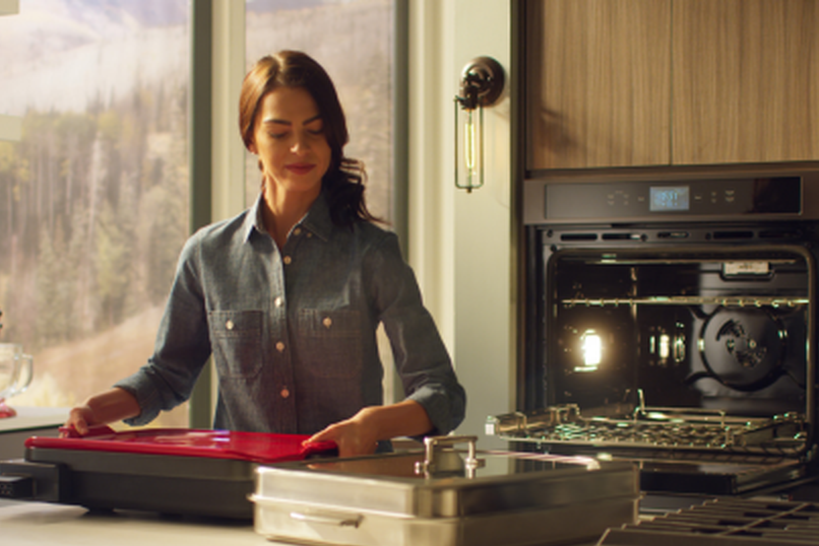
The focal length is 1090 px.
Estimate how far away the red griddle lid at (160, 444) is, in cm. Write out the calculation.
Edges: (37, 436), (333, 452)
Real size ≈ 37.7 cm
Apparent size = √((333 - 37)² + (452 - 436)²) = 296 px
Depth = focal length · real size / apparent size = 1090 · 37.7 / 296 = 138.8 cm
